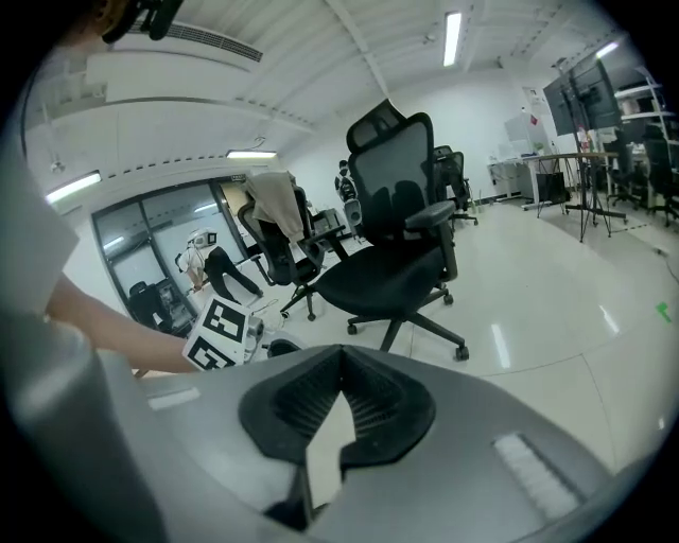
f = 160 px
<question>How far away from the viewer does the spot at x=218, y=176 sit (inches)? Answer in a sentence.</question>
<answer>From the lens, the spot at x=218, y=176 is about 115.0 inches away.</answer>
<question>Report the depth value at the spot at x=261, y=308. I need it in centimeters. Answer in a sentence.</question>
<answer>Looking through the camera, the spot at x=261, y=308 is about 188.5 centimeters away.</answer>
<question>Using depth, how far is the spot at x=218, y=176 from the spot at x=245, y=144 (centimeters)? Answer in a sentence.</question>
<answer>Going straight from the spot at x=218, y=176 to the spot at x=245, y=144 covers 102.6 centimeters.</answer>
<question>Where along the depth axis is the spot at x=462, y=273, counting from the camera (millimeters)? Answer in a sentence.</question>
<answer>Looking through the camera, the spot at x=462, y=273 is about 1053 millimeters away.</answer>
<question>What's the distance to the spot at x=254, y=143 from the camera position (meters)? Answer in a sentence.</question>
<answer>In this image, the depth of the spot at x=254, y=143 is roughly 2.760 meters.</answer>
